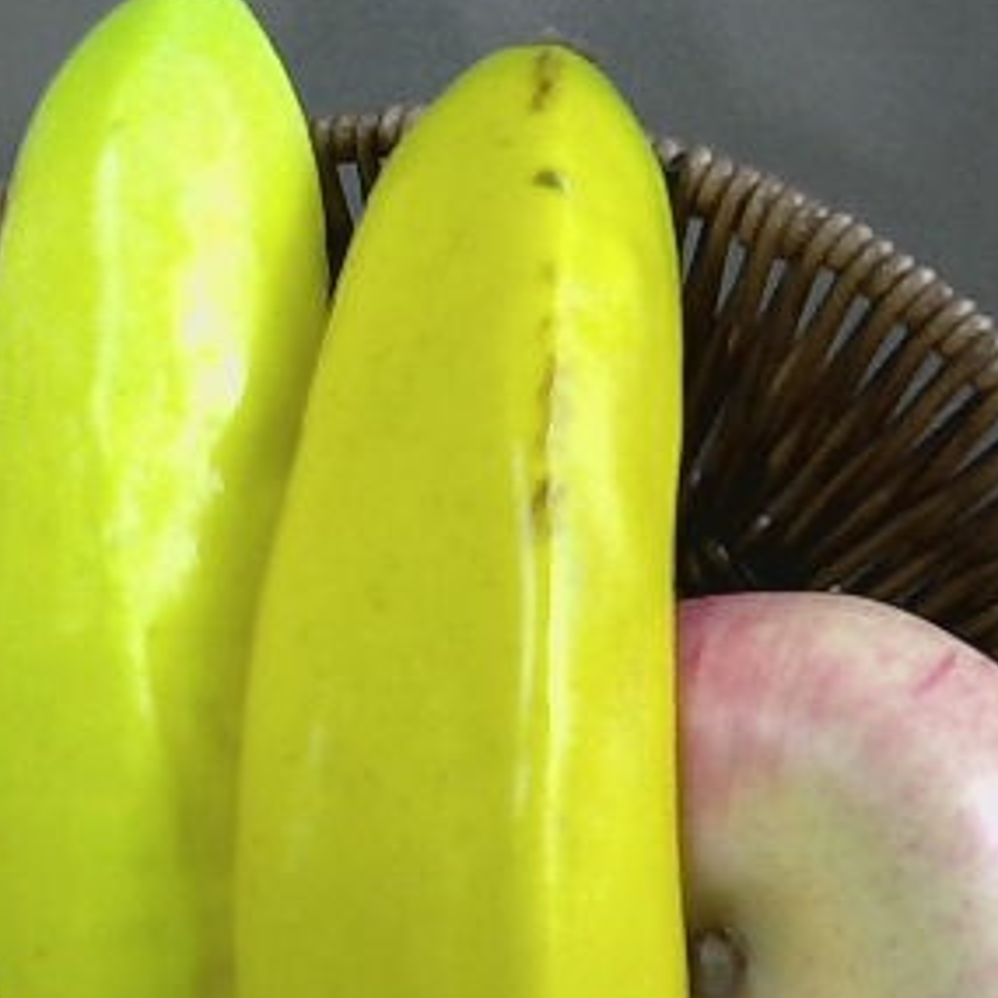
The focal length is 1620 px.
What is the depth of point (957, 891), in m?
0.164
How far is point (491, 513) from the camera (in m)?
0.151
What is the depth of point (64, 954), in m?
0.163
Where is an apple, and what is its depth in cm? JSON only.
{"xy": [915, 894], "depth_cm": 16.5}
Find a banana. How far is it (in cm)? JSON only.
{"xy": [456, 817], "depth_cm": 14.5}
